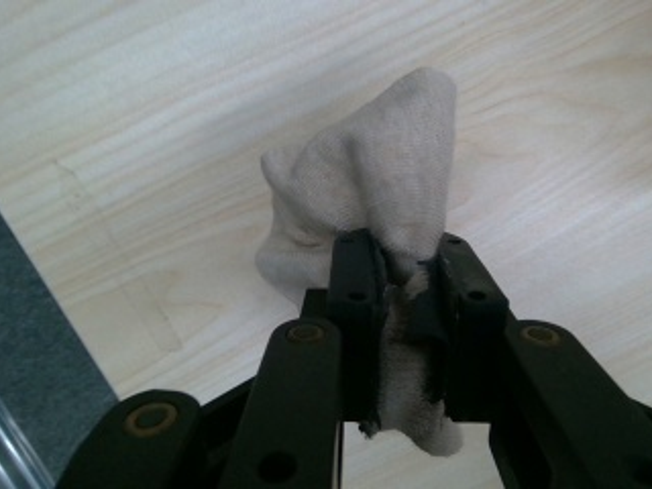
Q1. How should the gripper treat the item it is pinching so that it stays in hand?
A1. Keep a steady, firm pinch on it, since it is soft and can bend or slip out of the jaws.

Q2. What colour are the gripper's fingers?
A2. The gripper's fingers are black.

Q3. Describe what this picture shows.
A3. A black two-fingered gripper is pinching a crumpled greyish-beige piece of fabric above a pale wood-grain surface, with a dark grey-blue area at the left edge.

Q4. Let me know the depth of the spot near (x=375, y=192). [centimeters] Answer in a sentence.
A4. In this image, the depth of the spot near (x=375, y=192) is roughly 10.7 cm.

